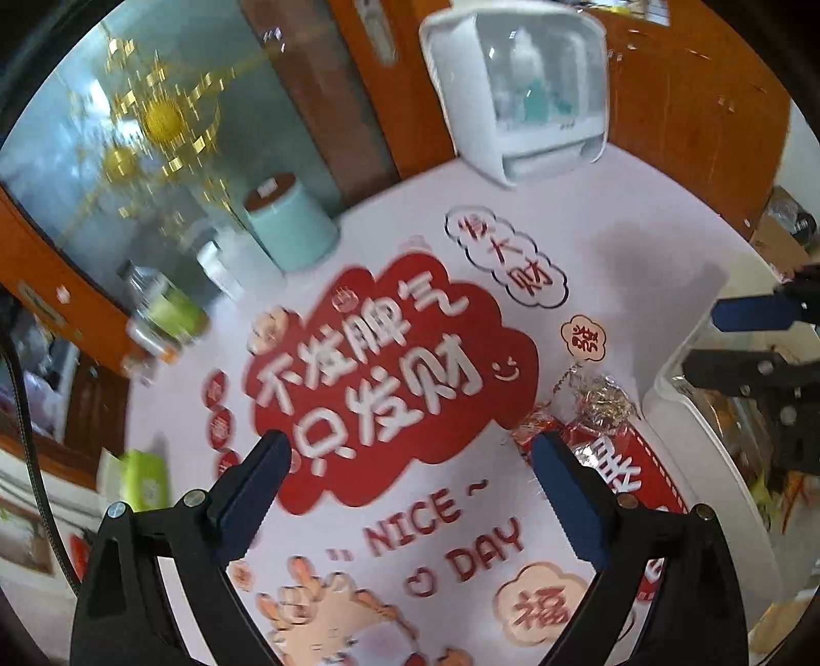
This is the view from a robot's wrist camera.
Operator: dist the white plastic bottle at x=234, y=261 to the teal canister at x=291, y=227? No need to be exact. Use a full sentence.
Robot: Going straight from the white plastic bottle at x=234, y=261 to the teal canister at x=291, y=227 covers 97 mm.
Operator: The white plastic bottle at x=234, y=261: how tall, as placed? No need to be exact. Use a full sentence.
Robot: As it sits, the white plastic bottle at x=234, y=261 is 115 mm tall.
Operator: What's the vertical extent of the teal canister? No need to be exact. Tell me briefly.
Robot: The teal canister stands 133 mm high.
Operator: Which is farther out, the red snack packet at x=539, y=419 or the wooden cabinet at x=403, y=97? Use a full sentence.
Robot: Of the pair the red snack packet at x=539, y=419 and the wooden cabinet at x=403, y=97, the one farther out is the wooden cabinet.
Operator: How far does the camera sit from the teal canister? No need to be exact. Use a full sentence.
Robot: The z-distance from the camera to the teal canister is 398 mm.
